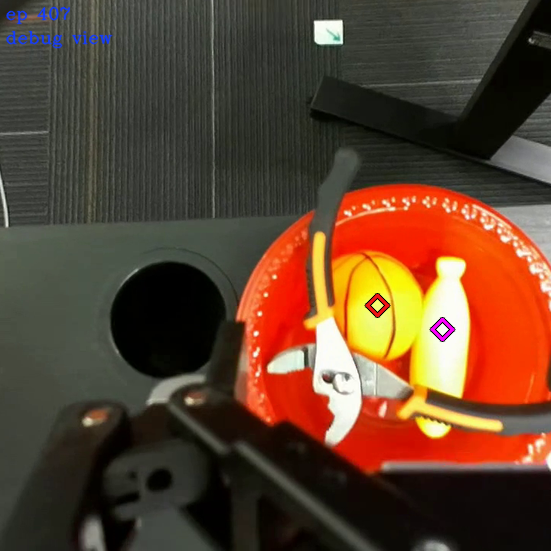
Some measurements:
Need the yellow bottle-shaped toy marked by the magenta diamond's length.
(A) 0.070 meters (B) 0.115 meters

A

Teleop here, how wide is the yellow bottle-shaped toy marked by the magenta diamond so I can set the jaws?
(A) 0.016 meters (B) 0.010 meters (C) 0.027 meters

C

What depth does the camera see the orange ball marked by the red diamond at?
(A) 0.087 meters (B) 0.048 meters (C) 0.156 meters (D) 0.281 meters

D

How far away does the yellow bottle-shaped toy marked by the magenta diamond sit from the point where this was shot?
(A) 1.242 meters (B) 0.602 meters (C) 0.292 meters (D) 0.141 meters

C

